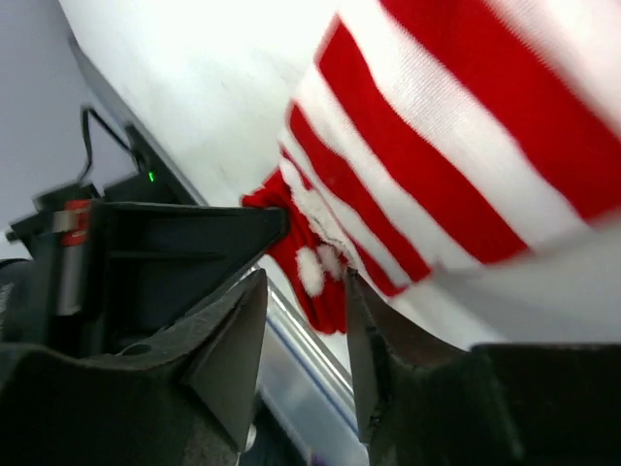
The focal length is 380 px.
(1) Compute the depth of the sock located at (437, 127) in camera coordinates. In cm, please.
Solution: 9.8
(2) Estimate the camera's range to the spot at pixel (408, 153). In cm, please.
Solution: 11.1
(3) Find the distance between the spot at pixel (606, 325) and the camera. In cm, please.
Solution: 9.1
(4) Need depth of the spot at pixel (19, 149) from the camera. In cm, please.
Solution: 60.2
